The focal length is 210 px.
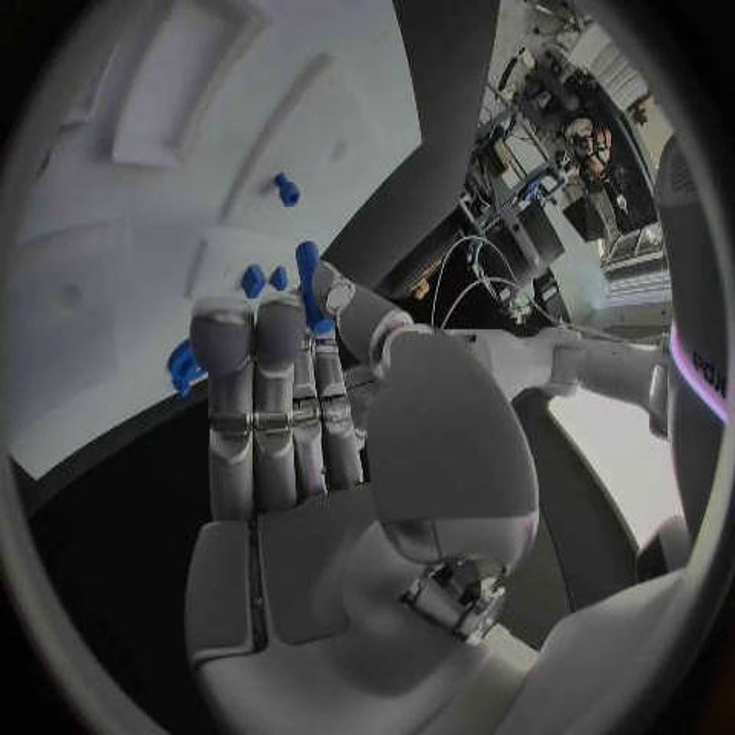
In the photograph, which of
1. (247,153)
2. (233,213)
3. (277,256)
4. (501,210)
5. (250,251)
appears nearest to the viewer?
(247,153)

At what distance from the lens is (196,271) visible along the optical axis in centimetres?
12.7

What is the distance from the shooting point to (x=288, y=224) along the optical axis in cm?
16.7

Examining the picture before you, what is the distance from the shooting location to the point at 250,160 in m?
0.09

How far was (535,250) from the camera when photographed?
875mm

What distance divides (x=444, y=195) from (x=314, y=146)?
39.1 centimetres

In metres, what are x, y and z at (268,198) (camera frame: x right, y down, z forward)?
(-0.069, -0.101, 0.126)

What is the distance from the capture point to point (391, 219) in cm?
32.8

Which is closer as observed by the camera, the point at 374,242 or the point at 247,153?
the point at 247,153

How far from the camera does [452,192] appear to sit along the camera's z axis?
38.7 cm

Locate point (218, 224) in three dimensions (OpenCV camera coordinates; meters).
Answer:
(-0.103, -0.082, 0.113)

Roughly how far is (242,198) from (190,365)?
0.16 meters

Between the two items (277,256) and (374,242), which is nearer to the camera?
(277,256)

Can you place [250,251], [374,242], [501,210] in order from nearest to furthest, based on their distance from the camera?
[250,251] → [374,242] → [501,210]

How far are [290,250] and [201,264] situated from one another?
0.328 feet

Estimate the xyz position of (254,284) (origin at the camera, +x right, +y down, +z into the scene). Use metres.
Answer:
(-0.098, -0.061, 0.169)

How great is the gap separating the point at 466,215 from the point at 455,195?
67.9 cm

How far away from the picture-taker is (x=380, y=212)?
0.28m

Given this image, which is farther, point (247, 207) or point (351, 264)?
point (351, 264)

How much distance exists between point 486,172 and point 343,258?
1303 mm

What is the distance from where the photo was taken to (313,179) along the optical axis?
0.461 feet

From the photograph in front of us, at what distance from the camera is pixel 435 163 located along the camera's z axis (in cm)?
24.3
